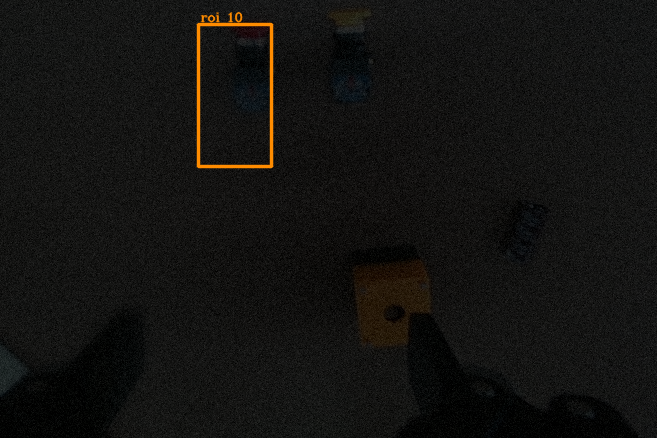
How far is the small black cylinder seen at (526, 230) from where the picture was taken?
45.8 cm
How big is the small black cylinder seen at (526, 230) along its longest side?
6.7 cm
